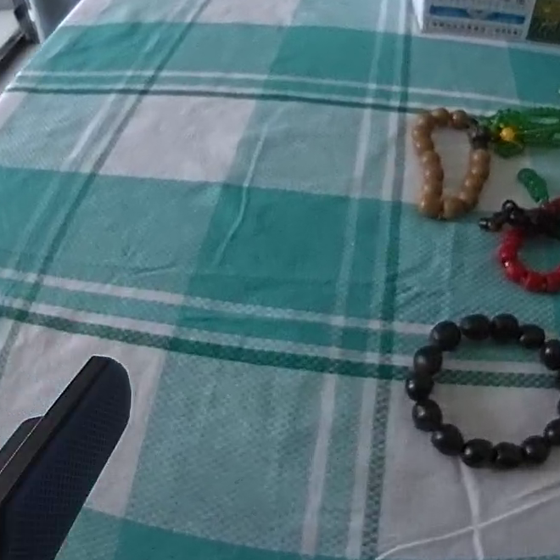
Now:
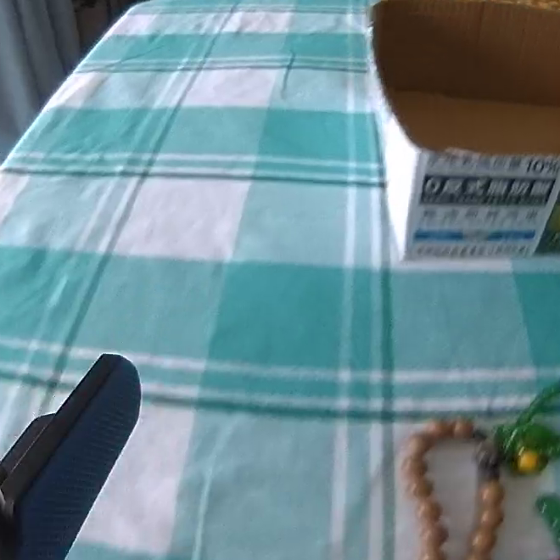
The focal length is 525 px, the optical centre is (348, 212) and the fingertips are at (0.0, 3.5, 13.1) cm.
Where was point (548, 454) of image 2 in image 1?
[525, 138]
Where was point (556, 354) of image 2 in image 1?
[536, 92]
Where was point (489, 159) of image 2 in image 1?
out of view
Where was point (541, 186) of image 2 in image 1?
out of view
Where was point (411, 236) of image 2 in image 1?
[428, 9]
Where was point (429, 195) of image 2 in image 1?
out of view
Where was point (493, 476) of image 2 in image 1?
[482, 146]
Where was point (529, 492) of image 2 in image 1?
[511, 167]
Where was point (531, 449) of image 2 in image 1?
[510, 127]
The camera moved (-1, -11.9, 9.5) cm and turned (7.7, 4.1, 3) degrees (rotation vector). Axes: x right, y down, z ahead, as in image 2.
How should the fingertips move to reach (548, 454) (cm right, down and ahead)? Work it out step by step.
In image 1: (525, 138)
Lens distortion: too large to triangulate
Estimated depth: about 20.8 cm
Right of the camera: about 9.1 cm
Down from the camera: about 11.0 cm
From the fingertips = (right, down, depth) - fingertips = (9.1, 11.0, 20.8) - (0.0, 3.5, 13.1) = (9.1, 7.5, 7.7) cm
Between the fingers? no
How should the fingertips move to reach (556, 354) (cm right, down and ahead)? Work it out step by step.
In image 1: (536, 92)
Lens distortion: too large to triangulate
Estimated depth: about 26.6 cm
Right of the camera: about 11.4 cm
Down from the camera: about 7.8 cm
From the fingertips = (right, down, depth) - fingertips = (11.4, 7.8, 26.6) - (0.0, 3.5, 13.1) = (11.4, 4.3, 13.5) cm
Between the fingers? no
